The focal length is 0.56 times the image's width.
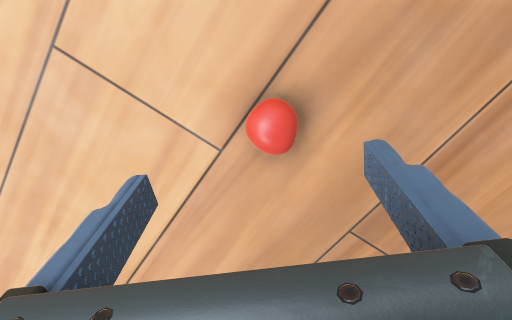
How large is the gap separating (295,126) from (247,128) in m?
0.031

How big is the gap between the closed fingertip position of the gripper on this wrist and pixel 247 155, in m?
0.071

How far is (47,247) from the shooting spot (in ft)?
0.883

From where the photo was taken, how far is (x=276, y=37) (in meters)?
0.186

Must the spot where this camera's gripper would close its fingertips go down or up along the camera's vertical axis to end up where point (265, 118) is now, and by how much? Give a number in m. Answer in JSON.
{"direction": "up", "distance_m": 0.033}

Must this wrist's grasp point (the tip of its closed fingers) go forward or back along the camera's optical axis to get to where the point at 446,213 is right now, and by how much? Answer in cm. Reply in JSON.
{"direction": "back", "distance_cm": 6.6}

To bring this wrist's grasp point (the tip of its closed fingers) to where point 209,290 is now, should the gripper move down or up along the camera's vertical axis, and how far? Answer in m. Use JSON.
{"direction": "down", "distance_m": 0.020}

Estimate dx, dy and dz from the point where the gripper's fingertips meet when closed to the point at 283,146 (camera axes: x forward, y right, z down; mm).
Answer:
(31, 18, -16)

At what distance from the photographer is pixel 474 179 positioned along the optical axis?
0.227 m

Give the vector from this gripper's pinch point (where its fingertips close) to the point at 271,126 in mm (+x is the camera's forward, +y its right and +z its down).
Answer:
(25, 10, -28)

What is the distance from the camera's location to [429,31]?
0.597ft

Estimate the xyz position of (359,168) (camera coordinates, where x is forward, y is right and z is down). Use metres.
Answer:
(0.225, 0.080, 0.007)

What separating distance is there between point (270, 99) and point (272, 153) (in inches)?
1.36

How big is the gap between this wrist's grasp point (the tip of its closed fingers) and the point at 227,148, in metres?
0.073

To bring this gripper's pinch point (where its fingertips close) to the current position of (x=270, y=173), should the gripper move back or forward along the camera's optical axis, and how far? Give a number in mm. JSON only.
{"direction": "forward", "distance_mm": 77}

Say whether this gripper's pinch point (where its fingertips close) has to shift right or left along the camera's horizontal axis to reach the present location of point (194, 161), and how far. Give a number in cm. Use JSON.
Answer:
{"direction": "left", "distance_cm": 4.7}

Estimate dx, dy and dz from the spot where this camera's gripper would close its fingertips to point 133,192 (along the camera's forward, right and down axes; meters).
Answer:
(-0.015, -0.057, 0.008)

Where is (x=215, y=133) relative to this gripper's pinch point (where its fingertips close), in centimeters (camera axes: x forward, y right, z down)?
(6.3, -2.9, -2.7)

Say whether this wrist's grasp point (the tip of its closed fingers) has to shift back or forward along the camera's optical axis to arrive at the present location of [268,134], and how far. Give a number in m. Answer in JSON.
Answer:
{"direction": "forward", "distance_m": 0.025}
